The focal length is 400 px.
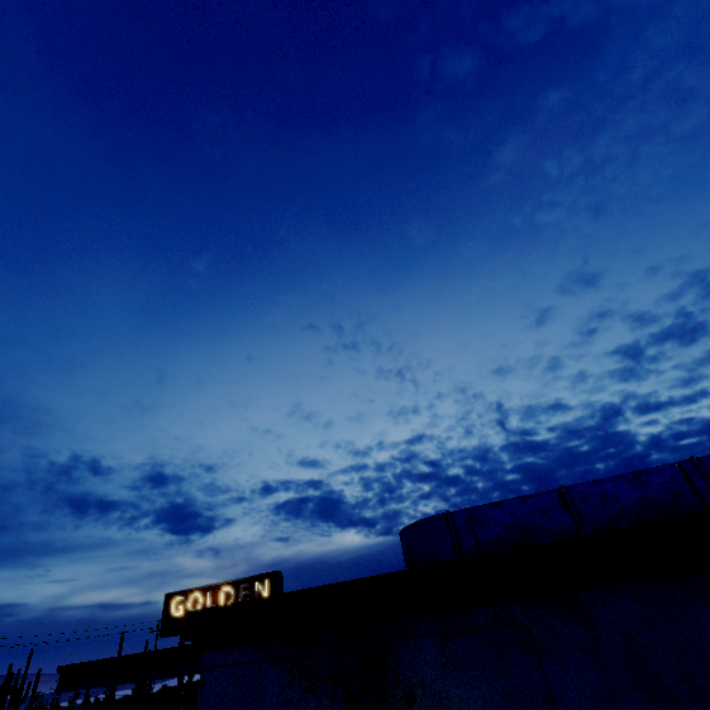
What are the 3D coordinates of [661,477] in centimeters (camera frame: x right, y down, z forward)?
(246, 102, 334)

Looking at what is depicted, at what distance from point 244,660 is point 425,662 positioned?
4.05ft

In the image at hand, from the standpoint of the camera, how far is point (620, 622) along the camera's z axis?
2.21m

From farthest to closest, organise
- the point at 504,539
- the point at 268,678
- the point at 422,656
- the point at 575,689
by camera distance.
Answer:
the point at 504,539, the point at 268,678, the point at 422,656, the point at 575,689

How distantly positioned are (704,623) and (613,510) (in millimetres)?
1259

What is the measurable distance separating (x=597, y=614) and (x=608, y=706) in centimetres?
40

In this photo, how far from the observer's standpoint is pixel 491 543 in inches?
137

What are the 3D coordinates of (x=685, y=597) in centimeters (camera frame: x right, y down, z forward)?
(174, 130, 219)

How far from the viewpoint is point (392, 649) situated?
2.48m

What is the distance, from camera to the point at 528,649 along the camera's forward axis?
2276 mm

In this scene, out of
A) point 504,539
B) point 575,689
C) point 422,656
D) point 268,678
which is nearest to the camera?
point 575,689

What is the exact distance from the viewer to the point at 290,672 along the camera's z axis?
259 centimetres

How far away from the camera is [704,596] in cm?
217

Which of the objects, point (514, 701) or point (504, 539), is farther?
point (504, 539)

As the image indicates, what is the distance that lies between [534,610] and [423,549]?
1443mm

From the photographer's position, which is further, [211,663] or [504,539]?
[504,539]

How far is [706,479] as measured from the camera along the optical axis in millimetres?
3230

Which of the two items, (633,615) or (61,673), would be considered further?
(61,673)

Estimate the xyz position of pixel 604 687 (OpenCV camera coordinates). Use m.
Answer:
(1.27, 1.72, 2.10)

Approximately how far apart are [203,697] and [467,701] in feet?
5.71

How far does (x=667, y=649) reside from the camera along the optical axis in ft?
6.90

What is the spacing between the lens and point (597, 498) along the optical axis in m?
3.41

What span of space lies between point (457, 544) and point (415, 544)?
421 millimetres
